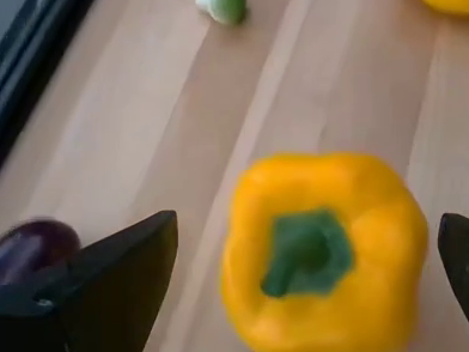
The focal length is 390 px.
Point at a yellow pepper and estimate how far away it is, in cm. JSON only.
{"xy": [326, 247], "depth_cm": 12.0}
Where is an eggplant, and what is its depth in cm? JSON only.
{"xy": [38, 244], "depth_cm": 17.8}
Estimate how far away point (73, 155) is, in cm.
24.0
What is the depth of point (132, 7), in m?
0.275
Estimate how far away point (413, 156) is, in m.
0.202
